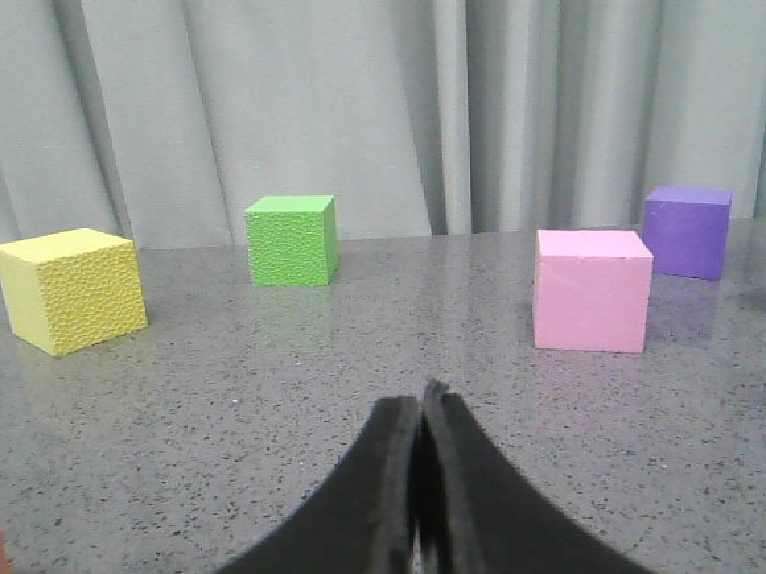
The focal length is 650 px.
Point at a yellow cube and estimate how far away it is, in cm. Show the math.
Pixel: (73, 290)
Edge pixels: (5, 305), (139, 278)
Size in the image = √((139 − 5)² + (305 − 278)²) = 137 px
True size ≈ 8.4 cm
Distance from the camera = focal length × true size / size in the image = 650 × 8.4 / 137 = 39.9 cm
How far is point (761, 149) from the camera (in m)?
0.690
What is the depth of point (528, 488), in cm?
8.4
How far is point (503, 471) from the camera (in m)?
0.089
